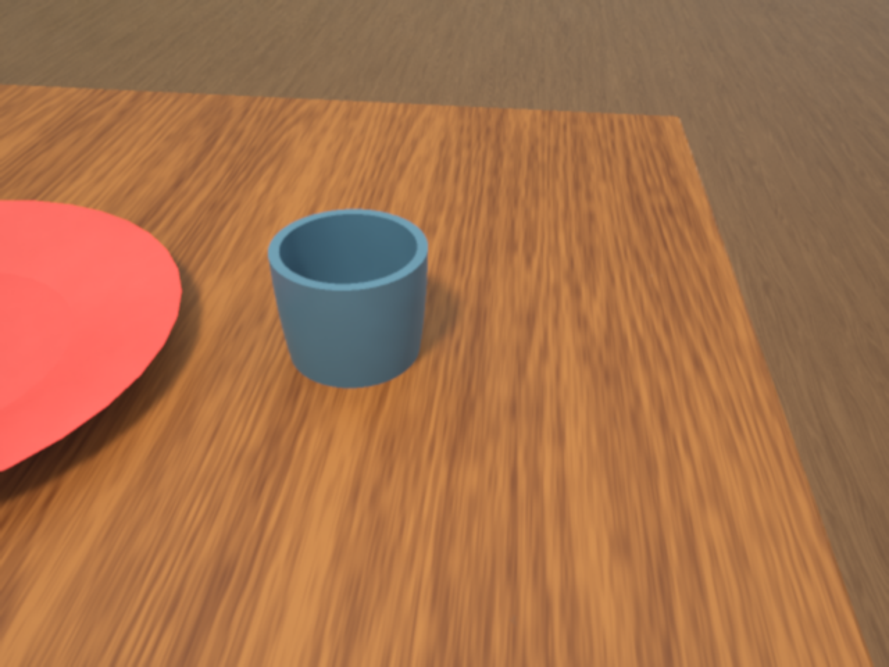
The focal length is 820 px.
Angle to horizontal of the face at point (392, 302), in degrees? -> approximately 88°
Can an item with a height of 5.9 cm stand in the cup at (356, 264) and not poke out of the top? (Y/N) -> N
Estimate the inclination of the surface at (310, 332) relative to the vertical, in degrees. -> approximately 4°
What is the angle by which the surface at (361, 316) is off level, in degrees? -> approximately 88°
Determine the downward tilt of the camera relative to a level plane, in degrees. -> approximately 36°
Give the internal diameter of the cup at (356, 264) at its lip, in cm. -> approximately 4.8 cm
